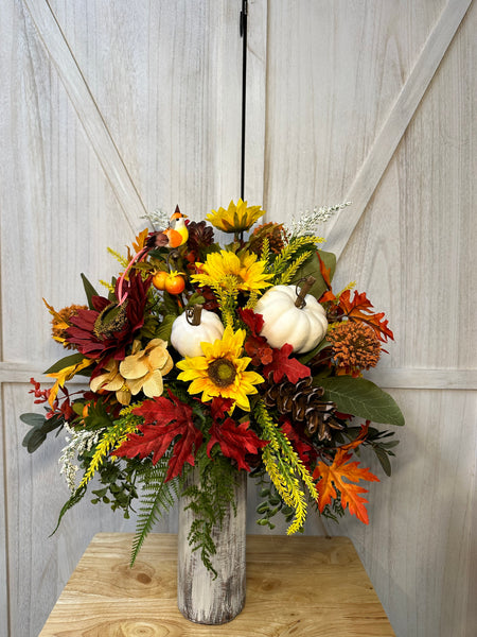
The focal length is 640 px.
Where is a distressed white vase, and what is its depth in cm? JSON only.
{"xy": [225, 562], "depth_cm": 101.1}
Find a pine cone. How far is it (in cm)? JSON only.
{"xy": [304, 406], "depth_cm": 91.7}
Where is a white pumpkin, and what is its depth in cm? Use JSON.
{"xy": [292, 319], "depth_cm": 93.2}
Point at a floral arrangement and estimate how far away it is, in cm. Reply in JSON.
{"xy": [218, 375], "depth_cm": 90.6}
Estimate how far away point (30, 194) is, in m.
1.305
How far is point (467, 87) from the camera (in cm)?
128.8
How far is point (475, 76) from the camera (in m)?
1.286
